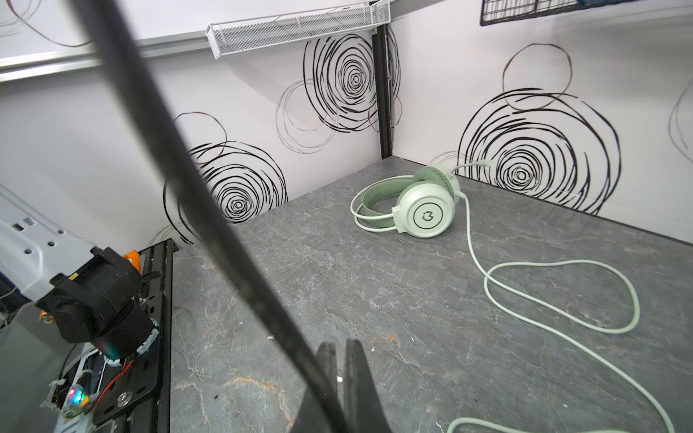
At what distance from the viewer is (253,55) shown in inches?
23.46

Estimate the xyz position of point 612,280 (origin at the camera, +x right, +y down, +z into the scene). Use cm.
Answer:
(37.5, 8.5, 33.0)

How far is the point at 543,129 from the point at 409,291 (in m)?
0.436

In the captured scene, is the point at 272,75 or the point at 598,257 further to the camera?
the point at 272,75

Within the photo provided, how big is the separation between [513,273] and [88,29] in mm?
464

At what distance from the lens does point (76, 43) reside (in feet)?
1.452

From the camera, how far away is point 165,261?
56.6 centimetres

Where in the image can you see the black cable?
(209, 209)

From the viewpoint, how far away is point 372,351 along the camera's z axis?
12.24 inches

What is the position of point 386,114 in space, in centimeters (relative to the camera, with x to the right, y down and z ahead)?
(16.2, -31.8, 82.1)

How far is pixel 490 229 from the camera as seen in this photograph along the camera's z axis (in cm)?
45.6

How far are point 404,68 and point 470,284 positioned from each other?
63.8cm

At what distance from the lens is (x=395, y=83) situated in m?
0.793

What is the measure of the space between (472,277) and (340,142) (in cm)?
56.7

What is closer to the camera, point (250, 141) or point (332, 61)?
point (250, 141)

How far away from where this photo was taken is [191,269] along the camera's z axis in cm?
51.8

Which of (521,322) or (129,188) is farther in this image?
(129,188)

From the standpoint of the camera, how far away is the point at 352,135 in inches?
32.06
